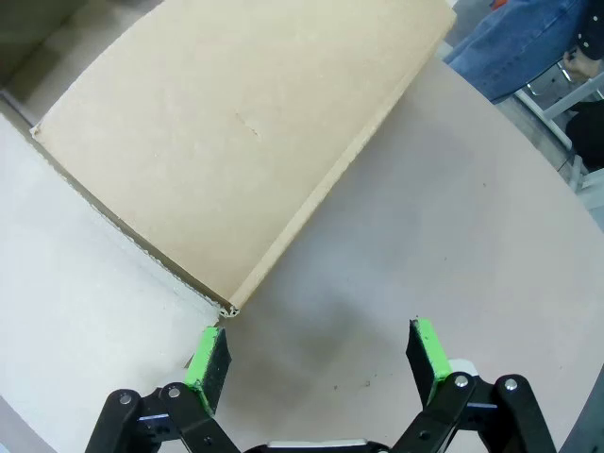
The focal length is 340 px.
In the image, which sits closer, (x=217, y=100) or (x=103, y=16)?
(x=217, y=100)

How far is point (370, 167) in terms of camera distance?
0.27 metres

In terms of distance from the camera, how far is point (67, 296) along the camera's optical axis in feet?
0.46

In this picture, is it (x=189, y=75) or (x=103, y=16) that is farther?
(x=103, y=16)

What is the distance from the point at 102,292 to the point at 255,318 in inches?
4.90

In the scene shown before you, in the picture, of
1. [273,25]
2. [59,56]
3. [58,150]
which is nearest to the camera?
[58,150]

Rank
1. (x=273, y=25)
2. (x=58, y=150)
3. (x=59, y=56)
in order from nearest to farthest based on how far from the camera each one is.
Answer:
(x=58, y=150), (x=273, y=25), (x=59, y=56)

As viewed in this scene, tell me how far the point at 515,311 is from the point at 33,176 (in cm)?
38.3

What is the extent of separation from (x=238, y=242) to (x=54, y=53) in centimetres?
31.3

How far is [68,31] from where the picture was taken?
0.25 metres

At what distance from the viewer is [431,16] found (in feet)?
0.58

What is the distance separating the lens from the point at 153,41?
125 mm

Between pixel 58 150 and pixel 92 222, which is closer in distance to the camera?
pixel 58 150

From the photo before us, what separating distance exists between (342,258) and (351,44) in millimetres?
155

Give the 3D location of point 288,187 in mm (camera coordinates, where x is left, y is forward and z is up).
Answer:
(8, 149, 20)

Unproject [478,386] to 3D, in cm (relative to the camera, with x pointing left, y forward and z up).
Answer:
(-5.4, 9.1, -4.8)

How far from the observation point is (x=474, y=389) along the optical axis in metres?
0.09

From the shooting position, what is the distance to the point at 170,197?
13.2cm

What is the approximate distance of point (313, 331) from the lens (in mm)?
250

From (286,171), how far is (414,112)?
0.19m

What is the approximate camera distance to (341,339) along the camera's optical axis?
25.1 centimetres

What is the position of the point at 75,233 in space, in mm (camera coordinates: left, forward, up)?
(115, 143, 0)

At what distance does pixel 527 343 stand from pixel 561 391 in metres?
0.09
